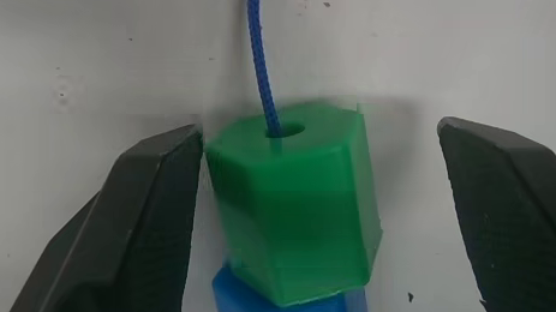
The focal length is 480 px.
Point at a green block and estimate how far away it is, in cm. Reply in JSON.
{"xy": [294, 193], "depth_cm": 8.1}
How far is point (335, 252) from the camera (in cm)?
8.4
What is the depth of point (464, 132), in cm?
8.7
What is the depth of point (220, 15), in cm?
10.2
